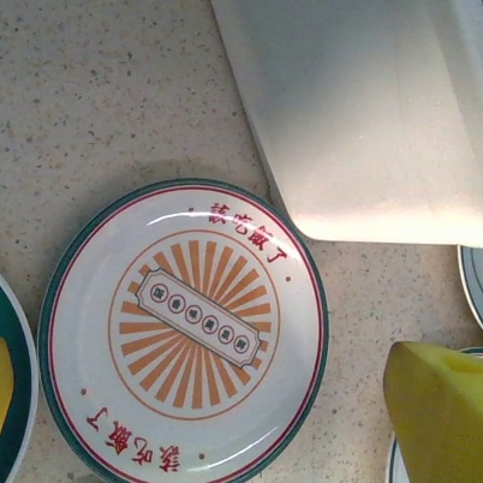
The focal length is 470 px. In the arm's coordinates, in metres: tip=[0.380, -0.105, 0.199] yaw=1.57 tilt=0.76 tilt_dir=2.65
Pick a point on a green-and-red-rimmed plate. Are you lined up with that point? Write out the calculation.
Green-and-red-rimmed plate: at (183, 332)
Going straight down, the gripper lands at: (65, 310)
Gap right in the picture ≈ 0.070 m
Gap up in the picture ≈ -0.015 m
Picture right, in the arm's axes = (cos(yaw), sin(yaw)) = (cos(1.57), sin(1.57)) = (0.001, 1.000)
Picture up, in the arm's axes = (-sin(yaw), cos(yaw)) = (-1.000, 0.001)
Move = gap right × picture right + gap up × picture up = 0.070 × (0.001, 1.000) + (-0.015) × (-1.000, 0.001) = (0.015, 0.070) m
Target = tip + move = (0.380, -0.105) + (0.015, 0.070) = (0.395, -0.035) m
Length of the move = √(0.015² + 0.070²) = 0.072 m
Lined up (within 0.02 m)? 0.072 ≥ 0.02, so no
